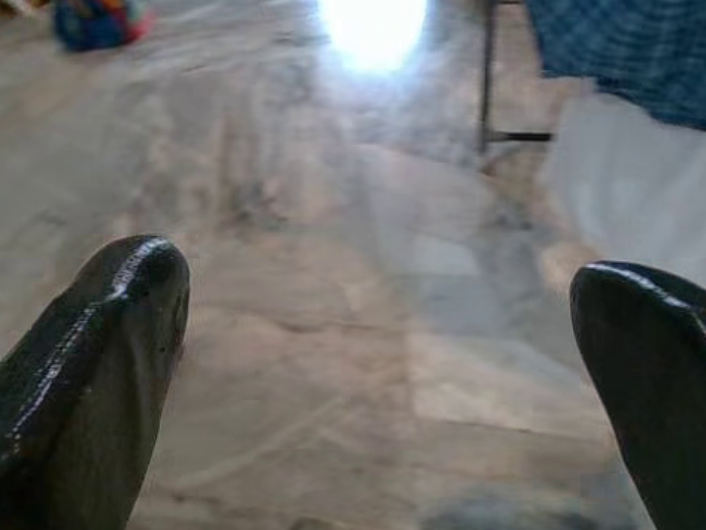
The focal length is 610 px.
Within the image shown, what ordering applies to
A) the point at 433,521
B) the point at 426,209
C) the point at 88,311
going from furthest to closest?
the point at 426,209 → the point at 433,521 → the point at 88,311

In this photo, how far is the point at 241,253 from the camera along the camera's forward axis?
110.1 cm

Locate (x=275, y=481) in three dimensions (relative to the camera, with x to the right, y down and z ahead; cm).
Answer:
(-10.5, 29.2, 82.7)

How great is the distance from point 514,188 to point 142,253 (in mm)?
1139

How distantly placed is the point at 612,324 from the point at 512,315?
2.950 ft

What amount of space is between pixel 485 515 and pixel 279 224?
0.621 metres

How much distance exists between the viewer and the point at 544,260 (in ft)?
3.387

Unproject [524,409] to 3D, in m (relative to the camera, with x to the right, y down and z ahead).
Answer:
(0.242, 0.204, 0.863)

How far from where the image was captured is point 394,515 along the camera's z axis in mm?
786

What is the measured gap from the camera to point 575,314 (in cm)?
10.6

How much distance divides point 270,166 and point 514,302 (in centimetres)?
59.1

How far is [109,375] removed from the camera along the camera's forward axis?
0.068m

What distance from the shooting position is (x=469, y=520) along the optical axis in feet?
2.547

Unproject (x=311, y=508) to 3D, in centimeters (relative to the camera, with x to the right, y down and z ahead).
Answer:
(-5.5, 31.7, 80.1)

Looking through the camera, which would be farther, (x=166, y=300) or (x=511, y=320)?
(x=511, y=320)

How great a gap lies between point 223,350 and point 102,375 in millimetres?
919

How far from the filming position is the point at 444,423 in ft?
2.820

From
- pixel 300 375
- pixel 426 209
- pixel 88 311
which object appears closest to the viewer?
pixel 88 311

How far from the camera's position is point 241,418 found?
88.3 cm

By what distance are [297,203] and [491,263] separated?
39.5cm

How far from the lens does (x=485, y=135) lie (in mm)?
1224

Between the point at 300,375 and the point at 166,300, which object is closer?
the point at 166,300

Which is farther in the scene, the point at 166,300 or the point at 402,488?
the point at 402,488
